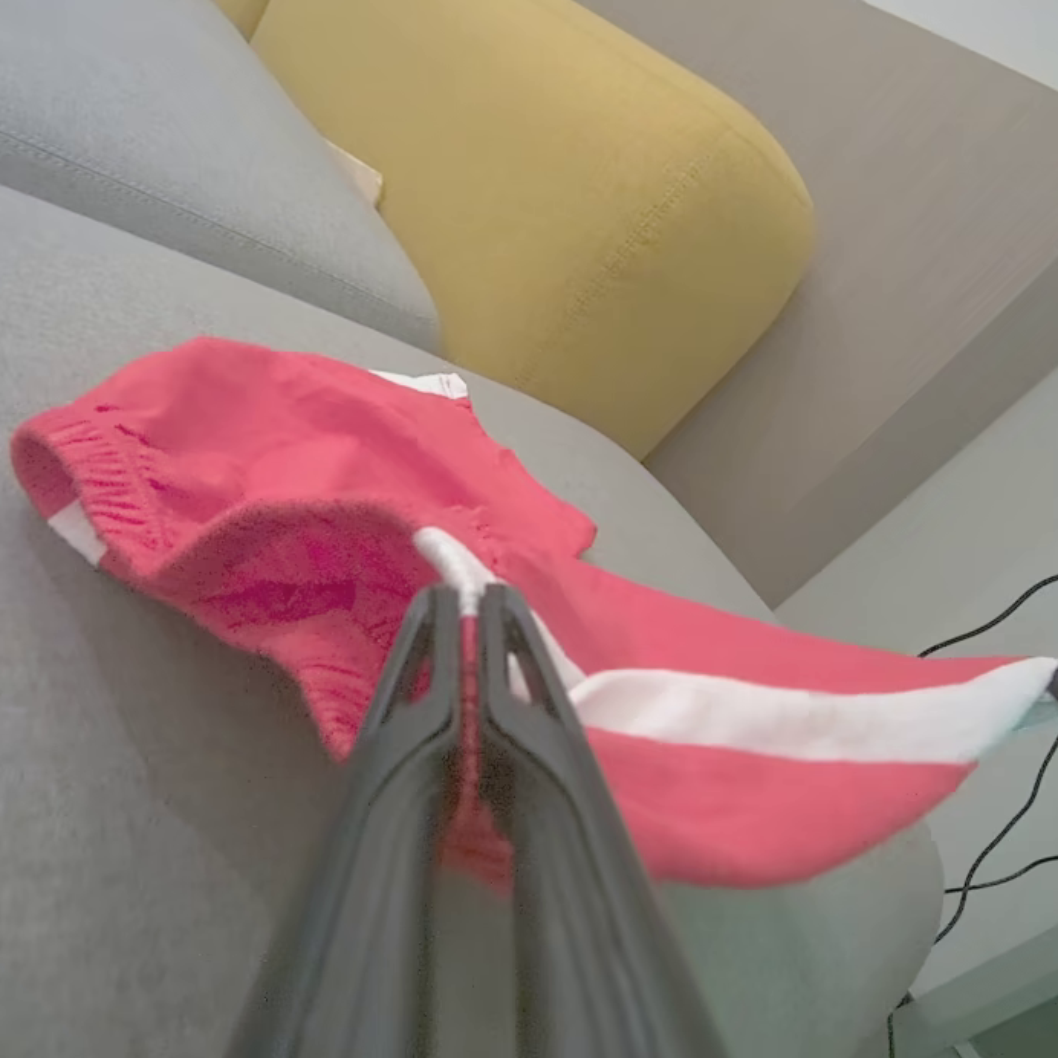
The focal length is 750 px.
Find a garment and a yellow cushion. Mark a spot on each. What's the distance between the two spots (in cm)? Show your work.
Garment: at (803, 749), depth ≈ 18.2 cm
Yellow cushion: at (598, 207), depth ≈ 75.5 cm
Offset in the image plane ≈ 39.7 cm
Depth offset = 75.5 - 18.2 = 57.3 cm
Straight-line distance = sqrt(offset in the image plane^2 + depth offset^2) = sqrt(39.7^2 + 57.3^2) = 69.7 cm
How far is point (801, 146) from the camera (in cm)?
93.5
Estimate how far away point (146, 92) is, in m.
0.623
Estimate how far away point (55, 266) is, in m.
0.310
